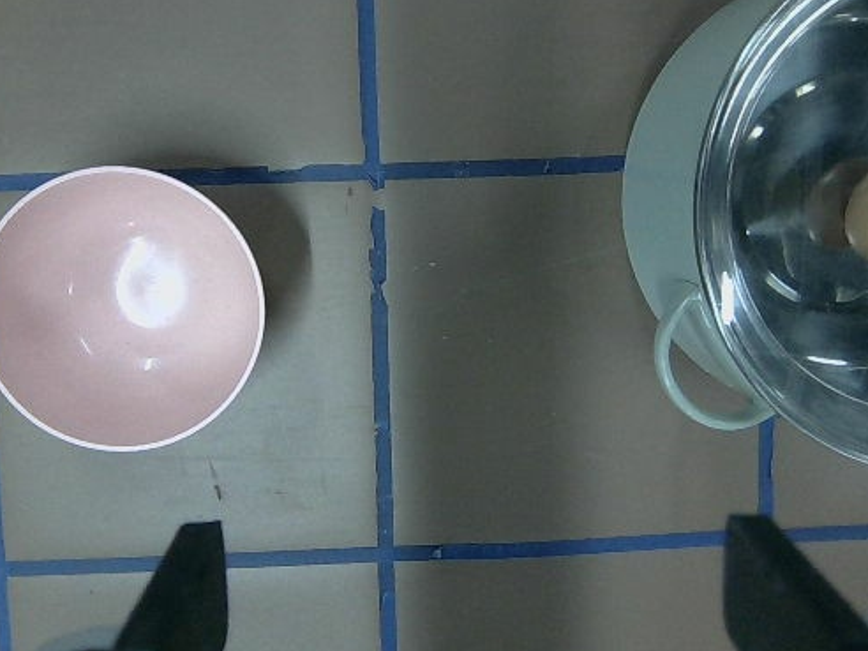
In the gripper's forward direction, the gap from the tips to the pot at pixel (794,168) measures 12.0 inches.
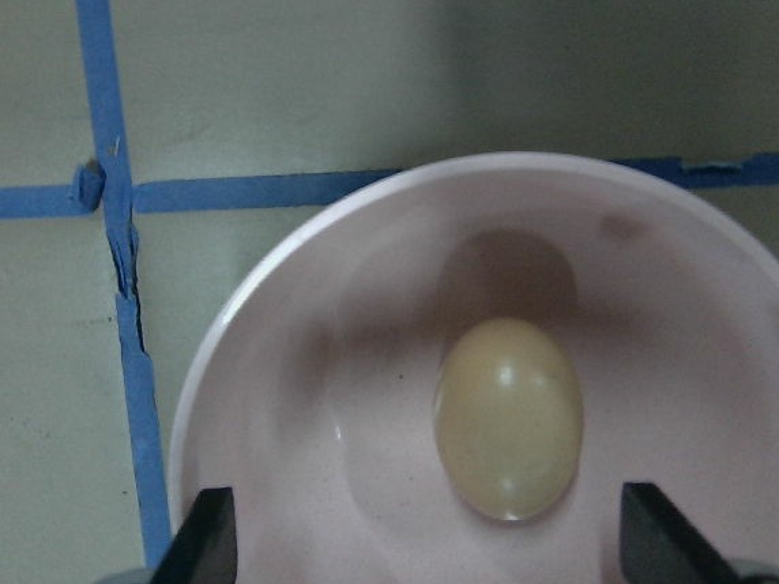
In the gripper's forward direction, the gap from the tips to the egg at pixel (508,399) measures 0.5 inches.
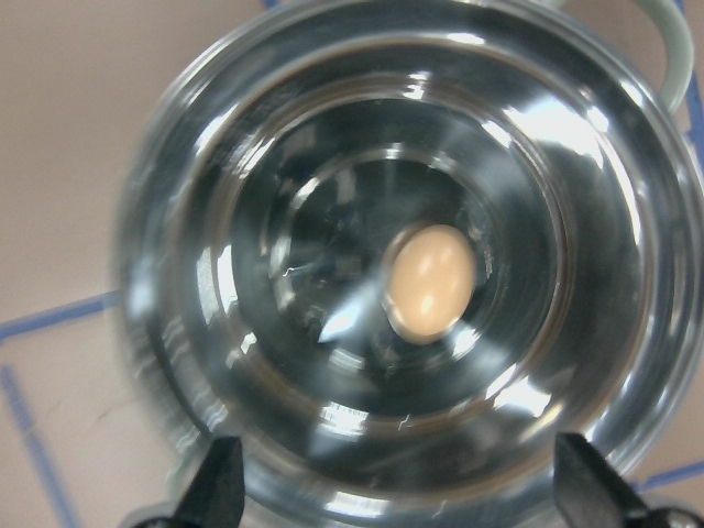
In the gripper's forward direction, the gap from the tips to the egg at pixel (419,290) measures 5.4 inches.
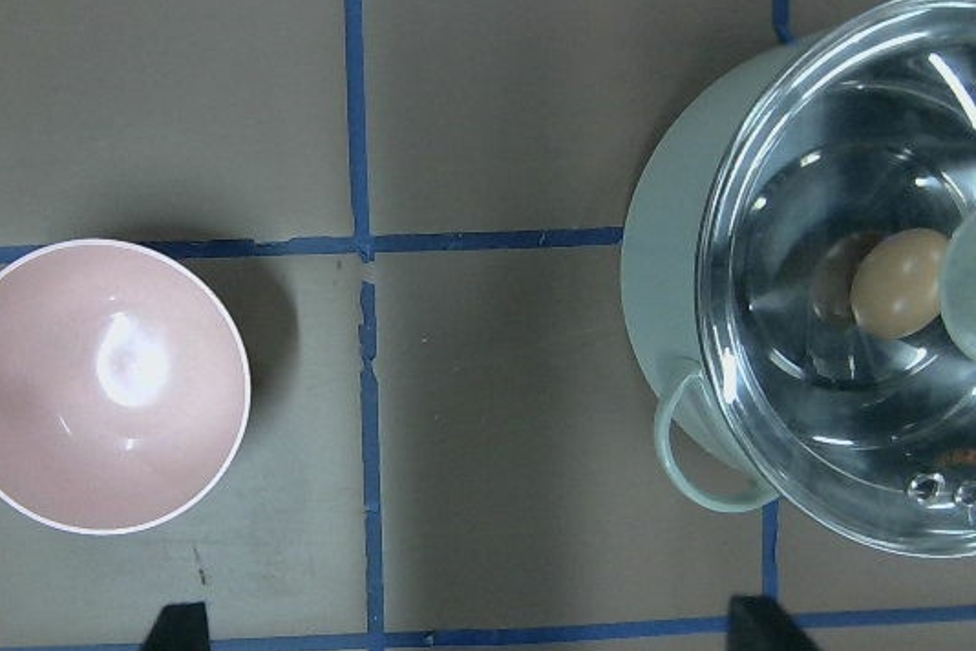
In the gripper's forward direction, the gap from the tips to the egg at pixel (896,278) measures 10.4 inches.
